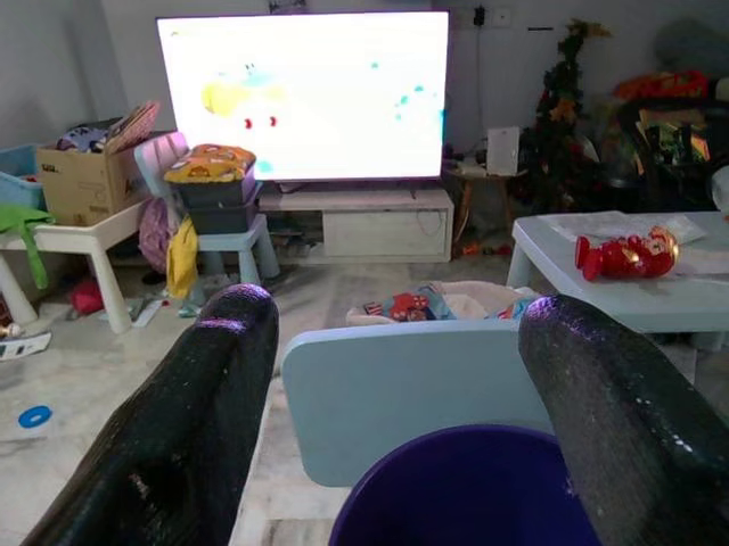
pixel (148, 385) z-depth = 6.6 centimetres
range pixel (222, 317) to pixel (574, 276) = 99.9 centimetres
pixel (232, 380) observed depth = 7.1 centimetres
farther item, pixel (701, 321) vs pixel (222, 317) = pixel (701, 321)
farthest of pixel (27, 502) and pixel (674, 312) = pixel (27, 502)
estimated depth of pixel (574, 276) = 96.7 centimetres
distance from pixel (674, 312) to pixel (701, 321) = 5.7 centimetres
